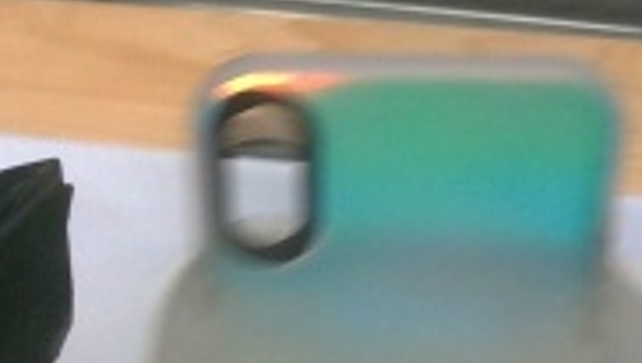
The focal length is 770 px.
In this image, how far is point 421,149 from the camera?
0.422 ft

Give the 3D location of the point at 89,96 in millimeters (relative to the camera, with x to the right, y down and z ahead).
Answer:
(-99, -36, 324)

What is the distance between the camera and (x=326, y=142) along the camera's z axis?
128 mm

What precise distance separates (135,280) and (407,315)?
13.4cm

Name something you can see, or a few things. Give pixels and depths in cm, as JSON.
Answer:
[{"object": "iridescent phone case", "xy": [410, 269], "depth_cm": 13.9}]

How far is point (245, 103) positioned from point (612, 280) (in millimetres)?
75

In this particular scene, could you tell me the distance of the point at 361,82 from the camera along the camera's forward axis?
124 mm

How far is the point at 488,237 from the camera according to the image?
0.14 m

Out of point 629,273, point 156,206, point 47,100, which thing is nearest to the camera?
point 629,273

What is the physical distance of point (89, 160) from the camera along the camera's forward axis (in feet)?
0.92

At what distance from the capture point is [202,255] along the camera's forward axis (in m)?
0.14

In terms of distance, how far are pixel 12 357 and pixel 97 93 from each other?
0.26 metres

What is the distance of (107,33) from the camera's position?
0.35 m

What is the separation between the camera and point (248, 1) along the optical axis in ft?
4.13

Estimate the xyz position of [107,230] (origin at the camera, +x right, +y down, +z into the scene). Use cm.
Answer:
(-7.4, 1.7, 26.3)

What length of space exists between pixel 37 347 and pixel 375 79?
6.7 cm

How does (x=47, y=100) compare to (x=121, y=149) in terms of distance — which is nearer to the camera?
(x=121, y=149)

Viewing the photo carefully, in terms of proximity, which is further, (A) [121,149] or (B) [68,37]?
(B) [68,37]
